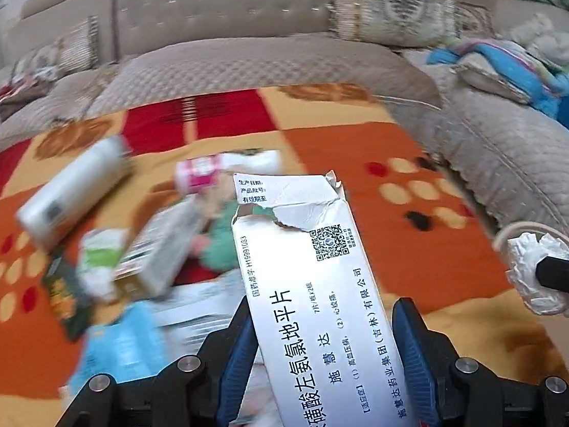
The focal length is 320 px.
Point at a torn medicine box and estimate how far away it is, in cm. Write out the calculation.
Position in the image: (319, 316)
Opposite edges: (259, 344), (382, 307)
Apparent span = √((382 - 259)² + (344 - 307)²) = 128 px
True span ≈ 4.2 cm
Depth = focal length × true span / apparent span = 320 × 4.2 / 128 = 10.5 cm
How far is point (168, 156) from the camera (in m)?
0.387
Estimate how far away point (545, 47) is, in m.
0.903
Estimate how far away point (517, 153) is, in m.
0.823
